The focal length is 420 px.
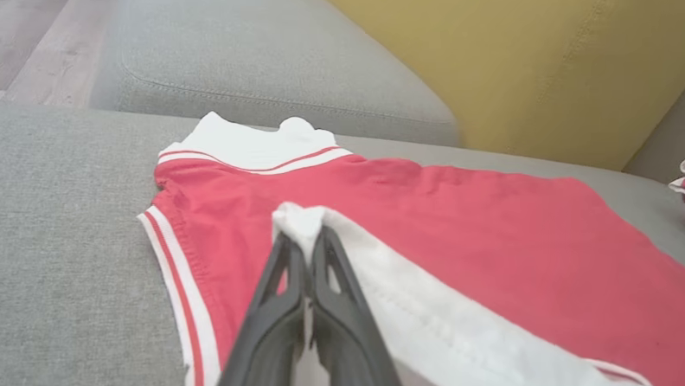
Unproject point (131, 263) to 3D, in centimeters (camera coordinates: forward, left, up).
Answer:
(21.0, 11.0, -3.7)

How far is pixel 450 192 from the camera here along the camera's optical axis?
14.40 inches

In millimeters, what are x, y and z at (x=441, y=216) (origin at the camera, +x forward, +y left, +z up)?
(329, -75, -18)

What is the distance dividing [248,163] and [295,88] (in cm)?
30.4

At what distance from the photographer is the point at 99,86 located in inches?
21.64

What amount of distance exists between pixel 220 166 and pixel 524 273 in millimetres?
221

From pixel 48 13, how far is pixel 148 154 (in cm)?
167.7

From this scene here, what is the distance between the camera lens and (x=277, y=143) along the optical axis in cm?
34.6

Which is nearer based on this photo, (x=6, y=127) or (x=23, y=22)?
(x=6, y=127)

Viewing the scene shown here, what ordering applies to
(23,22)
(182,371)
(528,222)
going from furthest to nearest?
(23,22) > (528,222) > (182,371)

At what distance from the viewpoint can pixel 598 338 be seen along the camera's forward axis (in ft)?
0.867

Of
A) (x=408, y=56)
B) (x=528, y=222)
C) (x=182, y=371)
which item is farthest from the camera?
(x=408, y=56)

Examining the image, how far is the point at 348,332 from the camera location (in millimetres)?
75

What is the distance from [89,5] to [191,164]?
1.904m

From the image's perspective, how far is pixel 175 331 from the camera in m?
0.187

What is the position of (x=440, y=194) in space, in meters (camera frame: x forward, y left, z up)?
(0.358, -0.081, -0.001)

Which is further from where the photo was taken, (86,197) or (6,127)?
(6,127)

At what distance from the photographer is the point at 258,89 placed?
562mm

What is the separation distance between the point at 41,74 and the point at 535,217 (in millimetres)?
1303

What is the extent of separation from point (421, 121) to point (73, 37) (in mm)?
1331

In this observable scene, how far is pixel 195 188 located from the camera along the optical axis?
0.262 metres

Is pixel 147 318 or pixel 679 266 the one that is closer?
pixel 147 318

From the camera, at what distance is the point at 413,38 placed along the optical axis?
94.4cm
